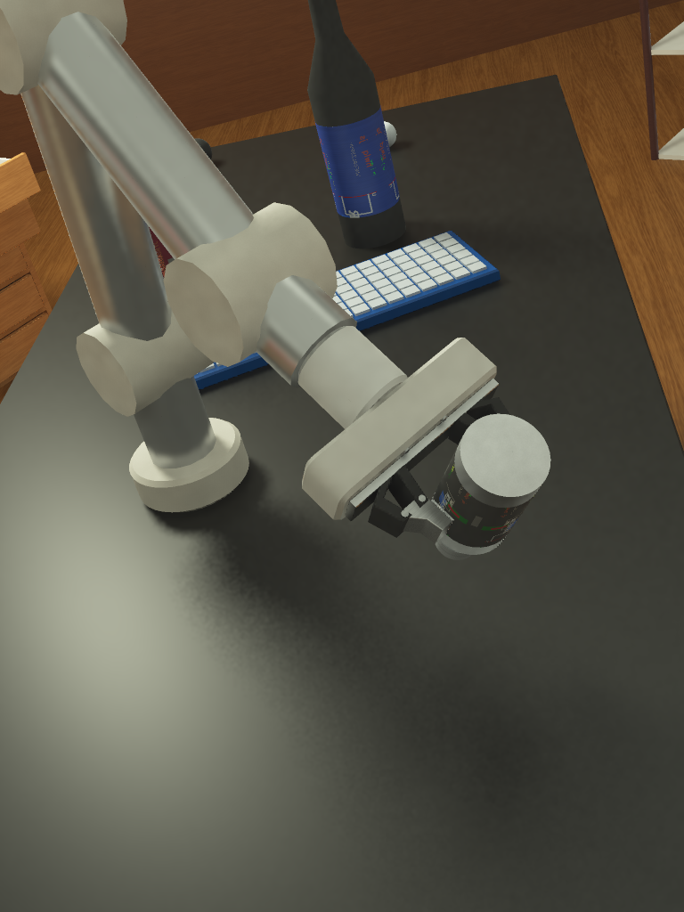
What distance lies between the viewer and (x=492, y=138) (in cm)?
151.9

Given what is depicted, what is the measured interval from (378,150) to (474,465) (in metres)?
0.725

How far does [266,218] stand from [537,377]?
374 millimetres

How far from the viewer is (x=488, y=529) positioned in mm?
668

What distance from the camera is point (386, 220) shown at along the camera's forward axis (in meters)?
1.307

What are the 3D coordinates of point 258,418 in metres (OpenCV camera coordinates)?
(-0.079, -0.036, 1.067)

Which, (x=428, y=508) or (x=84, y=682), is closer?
(x=428, y=508)

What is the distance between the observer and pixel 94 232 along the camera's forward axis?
828 millimetres

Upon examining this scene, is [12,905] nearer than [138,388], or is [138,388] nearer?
[12,905]

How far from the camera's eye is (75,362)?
1.255m

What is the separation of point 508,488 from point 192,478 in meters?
0.388

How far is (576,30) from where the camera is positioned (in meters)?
3.956

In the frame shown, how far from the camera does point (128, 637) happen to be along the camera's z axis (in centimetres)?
85.1

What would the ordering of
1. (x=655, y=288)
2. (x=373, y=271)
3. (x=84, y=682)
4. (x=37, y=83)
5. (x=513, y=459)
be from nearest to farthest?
(x=513, y=459) → (x=37, y=83) → (x=84, y=682) → (x=373, y=271) → (x=655, y=288)

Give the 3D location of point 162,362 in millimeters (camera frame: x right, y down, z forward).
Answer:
(-144, -75, 898)

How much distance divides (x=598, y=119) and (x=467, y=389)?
9.074ft

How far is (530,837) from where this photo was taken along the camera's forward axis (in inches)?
24.86

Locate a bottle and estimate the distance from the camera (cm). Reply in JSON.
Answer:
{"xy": [490, 483], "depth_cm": 62.8}
